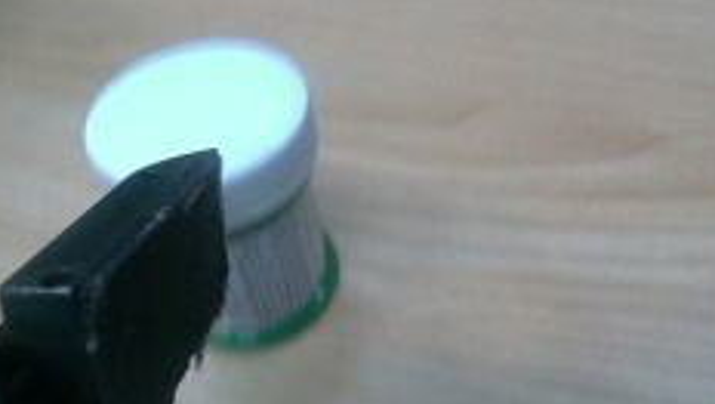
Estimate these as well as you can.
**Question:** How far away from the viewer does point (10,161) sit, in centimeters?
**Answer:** approximately 20.2 cm

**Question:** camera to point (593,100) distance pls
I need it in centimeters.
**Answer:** approximately 19.9 cm

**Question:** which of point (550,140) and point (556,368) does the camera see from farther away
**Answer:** point (550,140)

